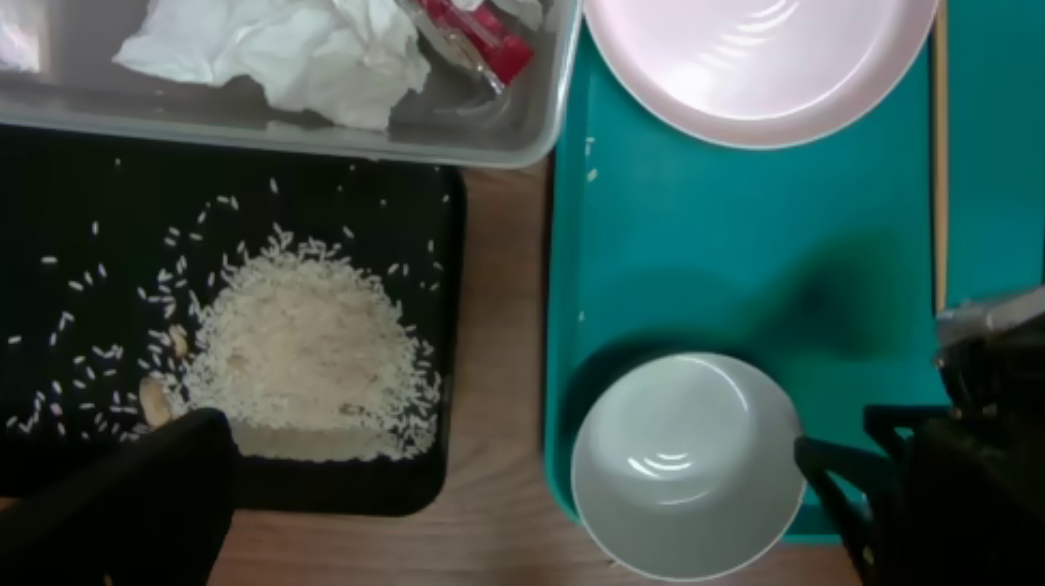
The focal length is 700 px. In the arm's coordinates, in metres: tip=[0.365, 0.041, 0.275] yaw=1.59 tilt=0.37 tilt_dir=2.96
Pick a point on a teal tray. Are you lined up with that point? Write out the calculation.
Teal tray: pixel (749, 254)
Spot straight below the gripper: (530, 217)
Offset right in the picture: about 0.121 m
Offset up in the picture: about -0.020 m
Picture right, in the arm's axes = (cos(yaw), sin(yaw)) = (cos(1.59), sin(1.59)) = (-0.019, 1.000)
Picture up, in the arm's axes = (-sin(yaw), cos(yaw)) = (-1.000, -0.019)
Move = offset right * picture right + offset up * picture up = 0.121 * (-0.019, 1.000) + (-0.020) * (-1.000, -0.019) = (0.018, 0.121) m
Goal = tip + move = (0.365, 0.041) + (0.018, 0.121) = (0.383, 0.162) m
Length of the move = sqrt(0.018^2 + 0.121^2) = 0.122 m
Lined up (within 0.02 m)? 0.122 >= 0.02, so no
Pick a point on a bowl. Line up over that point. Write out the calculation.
Bowl: pixel (687, 481)
Spot straight below the gripper: (530, 217)
Offset right in the picture: about 0.090 m
Offset up in the picture: about -0.152 m
Picture right, in the arm's axes = (cos(yaw), sin(yaw)) = (cos(1.59), sin(1.59)) = (-0.019, 1.000)
Picture up, in the arm's axes = (-sin(yaw), cos(yaw)) = (-1.000, -0.019)
Move = offset right * picture right + offset up * picture up = 0.090 * (-0.019, 1.000) + (-0.152) * (-1.000, -0.019) = (0.150, 0.093) m
Goal = tip + move = (0.365, 0.041) + (0.150, 0.093) = (0.515, 0.134) m
Length of the move = sqrt(0.150^2 + 0.093^2) = 0.176 m
Lined up to begin with (within 0.02 m)? 0.176 >= 0.02, so no
